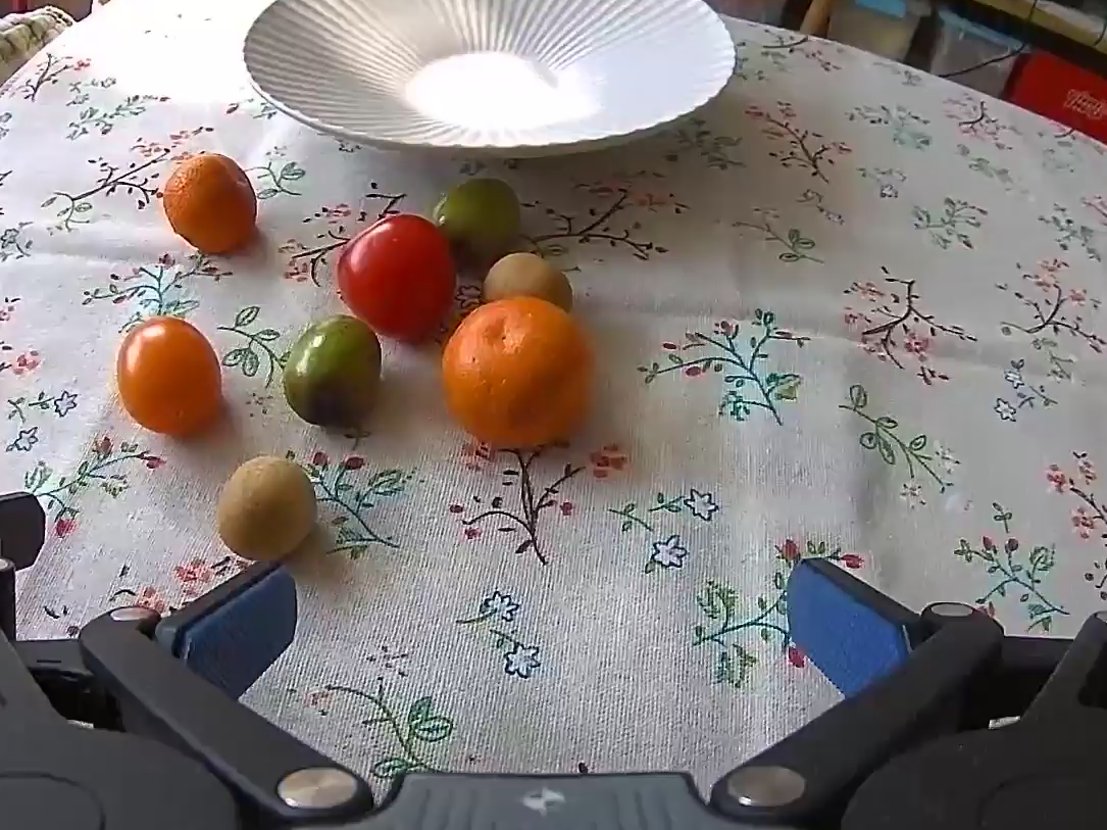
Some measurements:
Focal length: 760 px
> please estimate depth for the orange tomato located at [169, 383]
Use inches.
about 7.7 inches
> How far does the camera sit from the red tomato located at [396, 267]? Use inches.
about 8.7 inches
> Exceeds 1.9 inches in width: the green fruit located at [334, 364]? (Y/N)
N
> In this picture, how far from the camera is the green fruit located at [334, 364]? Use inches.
about 7.9 inches
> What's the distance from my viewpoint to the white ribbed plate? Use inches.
about 13.6 inches
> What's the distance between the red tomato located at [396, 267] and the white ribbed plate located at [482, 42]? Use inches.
about 7.2 inches
